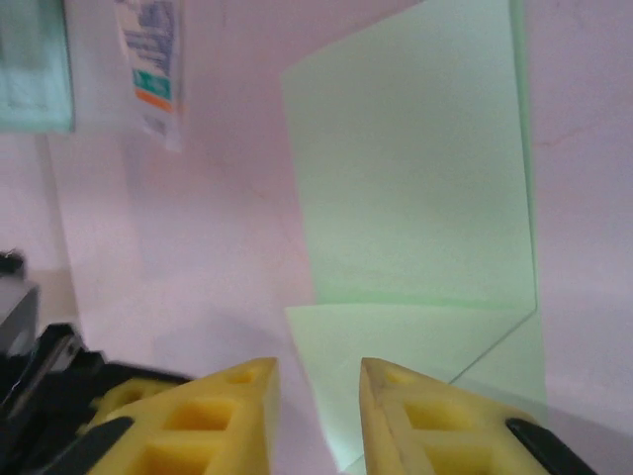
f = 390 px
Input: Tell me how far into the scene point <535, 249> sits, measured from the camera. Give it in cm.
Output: About 11.4cm.
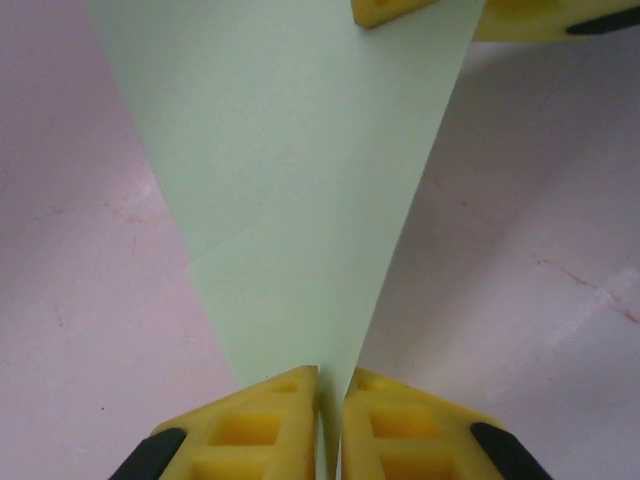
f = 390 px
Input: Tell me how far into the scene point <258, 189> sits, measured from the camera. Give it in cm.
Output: About 11.4cm.
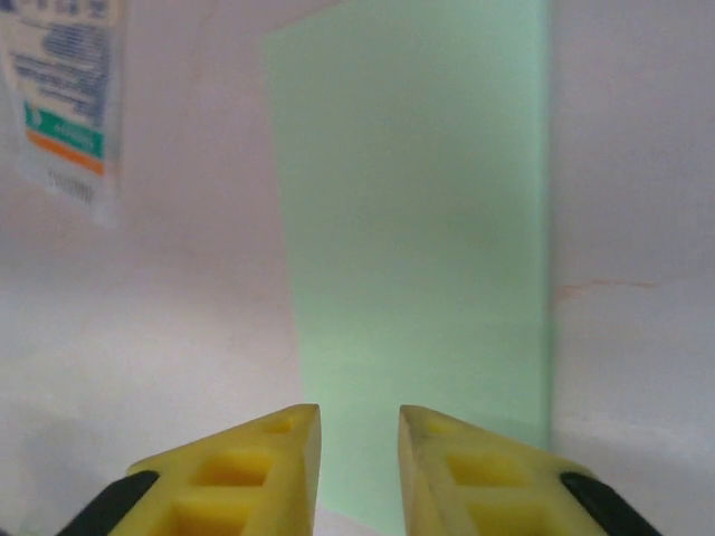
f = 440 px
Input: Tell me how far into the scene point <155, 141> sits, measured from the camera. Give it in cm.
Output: About 20.2cm.
